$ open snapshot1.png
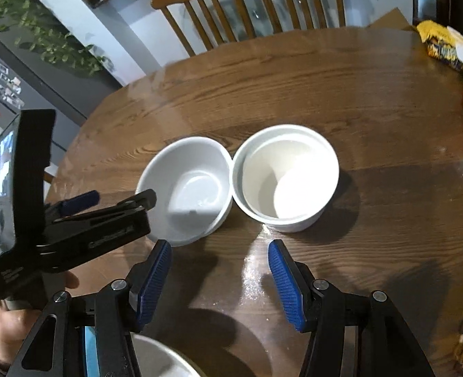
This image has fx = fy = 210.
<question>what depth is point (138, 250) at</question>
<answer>~248 millimetres.</answer>
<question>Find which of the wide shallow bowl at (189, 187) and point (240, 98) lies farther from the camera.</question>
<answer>Point (240, 98).</answer>
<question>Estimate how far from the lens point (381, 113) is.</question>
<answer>~204 millimetres.</answer>
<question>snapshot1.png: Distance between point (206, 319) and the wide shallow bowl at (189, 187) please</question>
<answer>~151 millimetres.</answer>
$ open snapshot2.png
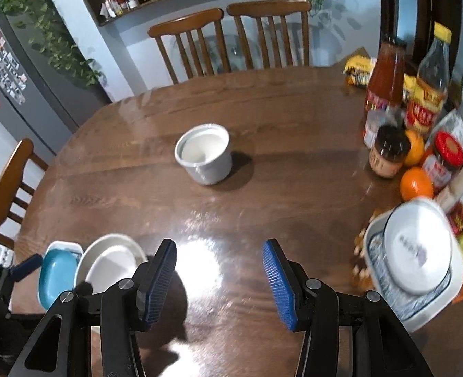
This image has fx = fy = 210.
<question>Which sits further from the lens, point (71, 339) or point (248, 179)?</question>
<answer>Point (248, 179).</answer>
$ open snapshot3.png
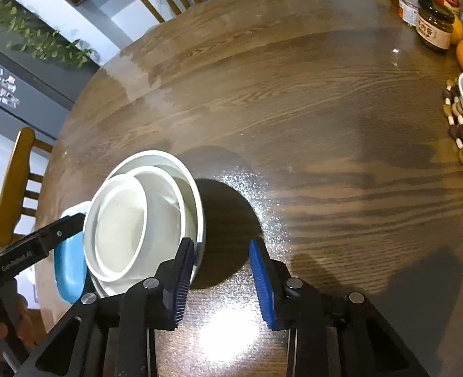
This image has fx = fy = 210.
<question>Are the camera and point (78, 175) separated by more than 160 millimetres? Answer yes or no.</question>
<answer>Yes.</answer>
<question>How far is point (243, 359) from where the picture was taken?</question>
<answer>~138 millimetres.</answer>
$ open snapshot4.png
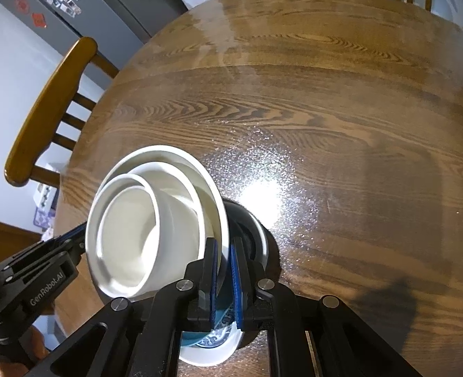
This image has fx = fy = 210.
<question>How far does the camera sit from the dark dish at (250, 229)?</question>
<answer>~167 millimetres.</answer>
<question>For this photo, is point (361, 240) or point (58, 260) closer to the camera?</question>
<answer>Point (58, 260).</answer>
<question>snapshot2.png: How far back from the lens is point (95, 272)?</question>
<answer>~256 millimetres.</answer>
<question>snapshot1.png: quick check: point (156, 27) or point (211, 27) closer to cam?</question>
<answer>Point (211, 27).</answer>
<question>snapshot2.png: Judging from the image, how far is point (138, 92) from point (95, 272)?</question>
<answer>~1492 millimetres.</answer>
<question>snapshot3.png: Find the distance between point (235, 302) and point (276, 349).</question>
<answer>~55 millimetres.</answer>
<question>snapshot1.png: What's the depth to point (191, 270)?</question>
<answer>~213 millimetres.</answer>
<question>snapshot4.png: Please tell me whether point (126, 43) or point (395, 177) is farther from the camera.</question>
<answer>Point (126, 43).</answer>
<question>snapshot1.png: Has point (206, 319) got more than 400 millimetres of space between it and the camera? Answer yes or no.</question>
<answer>No.</answer>
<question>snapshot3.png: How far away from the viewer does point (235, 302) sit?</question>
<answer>~159 millimetres.</answer>
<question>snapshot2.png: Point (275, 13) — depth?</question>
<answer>~804 millimetres.</answer>
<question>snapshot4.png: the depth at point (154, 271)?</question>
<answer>~109 millimetres.</answer>
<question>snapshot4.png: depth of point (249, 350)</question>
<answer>~147 millimetres.</answer>
